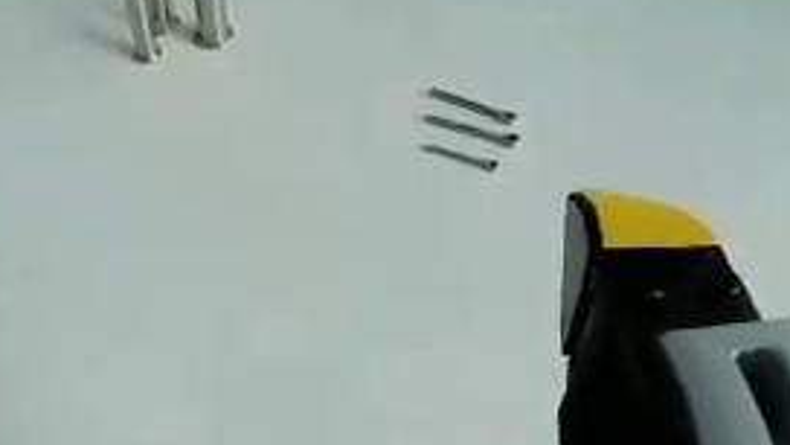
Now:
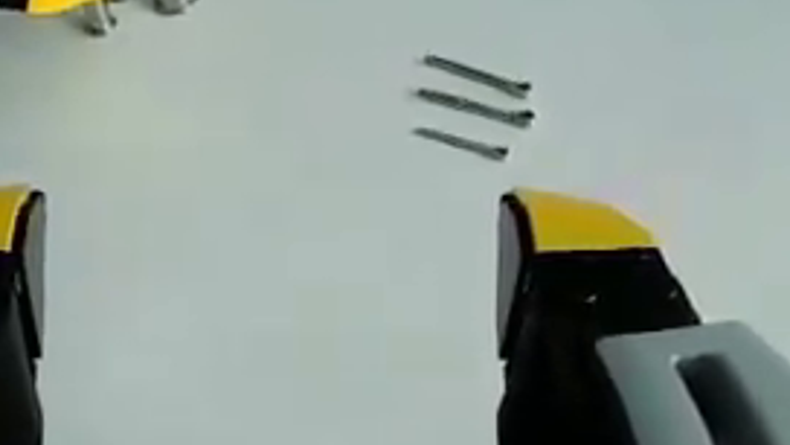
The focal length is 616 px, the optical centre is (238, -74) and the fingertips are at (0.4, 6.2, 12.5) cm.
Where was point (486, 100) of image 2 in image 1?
[479, 125]
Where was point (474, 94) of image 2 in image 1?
[469, 120]
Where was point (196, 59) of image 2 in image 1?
[233, 88]
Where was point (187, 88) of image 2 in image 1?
[229, 110]
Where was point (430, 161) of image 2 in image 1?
[434, 170]
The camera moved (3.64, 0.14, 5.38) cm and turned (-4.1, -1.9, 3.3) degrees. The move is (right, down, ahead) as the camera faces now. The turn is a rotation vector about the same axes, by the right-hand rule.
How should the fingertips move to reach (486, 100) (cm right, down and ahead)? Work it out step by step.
Match in image 1: (479, 125)
Lens distortion: too large to triangulate
Depth ≈ 24.3 cm
Right of the camera ≈ 10.7 cm
Down from the camera ≈ 7.5 cm
From the fingertips = (right, down, depth) - fingertips = (10.7, 7.5, 24.3) - (0.4, 6.2, 12.5) = (10.3, 1.3, 11.8) cm
Would closing now pinch that exact spot? no
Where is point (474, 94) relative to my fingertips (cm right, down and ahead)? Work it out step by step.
Match in image 1: (469, 120)
Lens distortion: too large to triangulate
Depth ≈ 24.8 cm
Right of the camera ≈ 10.3 cm
Down from the camera ≈ 7.3 cm
From the fingertips = (right, down, depth) - fingertips = (10.3, 7.3, 24.8) - (0.4, 6.2, 12.5) = (9.9, 1.1, 12.3) cm
Would closing now pinch that exact spot? no
